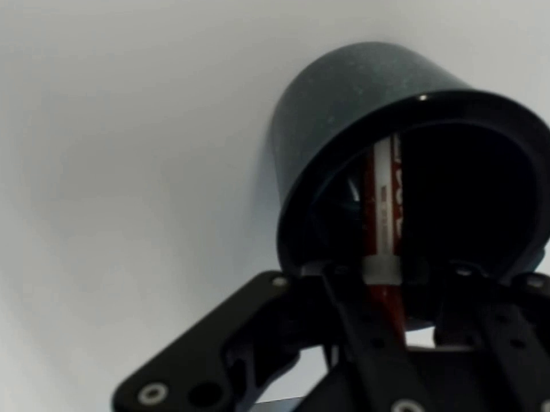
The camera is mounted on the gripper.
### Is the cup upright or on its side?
on its side

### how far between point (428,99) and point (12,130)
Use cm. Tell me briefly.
~19.1 centimetres

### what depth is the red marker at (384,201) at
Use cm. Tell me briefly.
I'd estimate 15.7 centimetres.

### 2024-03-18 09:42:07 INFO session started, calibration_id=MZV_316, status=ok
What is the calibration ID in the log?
MZV_316

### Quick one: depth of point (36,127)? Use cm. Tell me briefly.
Looks like 20.8 centimetres.

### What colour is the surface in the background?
white

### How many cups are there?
There is one cup.

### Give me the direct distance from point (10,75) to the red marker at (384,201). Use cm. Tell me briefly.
~17.3 centimetres

